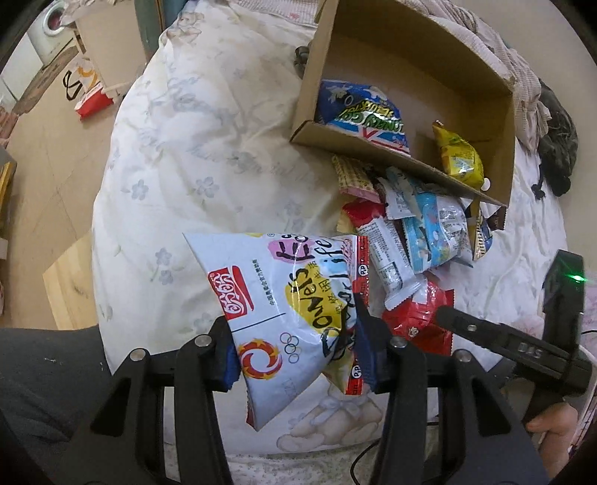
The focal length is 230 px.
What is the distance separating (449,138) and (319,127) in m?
0.202

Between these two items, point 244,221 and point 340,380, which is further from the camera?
point 244,221

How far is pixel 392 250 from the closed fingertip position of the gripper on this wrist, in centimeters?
10.4

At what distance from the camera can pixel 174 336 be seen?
16.2 centimetres

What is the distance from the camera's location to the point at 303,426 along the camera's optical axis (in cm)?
16.7

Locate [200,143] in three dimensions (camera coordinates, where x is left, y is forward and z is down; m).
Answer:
(0.102, 0.205, -0.098)

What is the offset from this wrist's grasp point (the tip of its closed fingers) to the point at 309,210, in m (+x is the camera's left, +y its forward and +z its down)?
(-0.009, 0.088, -0.062)

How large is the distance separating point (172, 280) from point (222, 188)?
3.75 inches

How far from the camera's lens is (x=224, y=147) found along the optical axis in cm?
21.1

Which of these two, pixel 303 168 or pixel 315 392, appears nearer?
pixel 315 392

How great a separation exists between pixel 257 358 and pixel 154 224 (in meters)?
0.167

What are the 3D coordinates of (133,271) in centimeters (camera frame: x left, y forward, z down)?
(14.9, 16.6, 2.9)

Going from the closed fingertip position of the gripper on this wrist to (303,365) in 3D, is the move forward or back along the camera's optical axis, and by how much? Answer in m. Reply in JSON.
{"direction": "back", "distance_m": 0.049}

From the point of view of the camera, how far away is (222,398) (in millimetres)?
155

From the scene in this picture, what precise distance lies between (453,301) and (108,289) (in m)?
0.361

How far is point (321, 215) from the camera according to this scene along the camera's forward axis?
8.66 inches

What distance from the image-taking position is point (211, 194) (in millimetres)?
198

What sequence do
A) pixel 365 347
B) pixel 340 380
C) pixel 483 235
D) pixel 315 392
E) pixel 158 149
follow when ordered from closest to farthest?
pixel 365 347
pixel 340 380
pixel 315 392
pixel 158 149
pixel 483 235

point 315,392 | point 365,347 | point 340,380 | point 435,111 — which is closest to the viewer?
point 365,347

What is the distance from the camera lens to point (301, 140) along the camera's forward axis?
0.209 m

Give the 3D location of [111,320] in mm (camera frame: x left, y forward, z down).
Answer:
(172, 147, 74)

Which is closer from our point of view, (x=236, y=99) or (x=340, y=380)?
(x=340, y=380)

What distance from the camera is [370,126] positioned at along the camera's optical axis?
0.627 feet

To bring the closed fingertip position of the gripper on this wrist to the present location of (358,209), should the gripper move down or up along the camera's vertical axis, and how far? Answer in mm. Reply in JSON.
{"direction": "up", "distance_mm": 61}

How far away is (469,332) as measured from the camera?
12.5 cm

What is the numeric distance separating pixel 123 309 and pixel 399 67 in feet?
1.406

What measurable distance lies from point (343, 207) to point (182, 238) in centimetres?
15.2
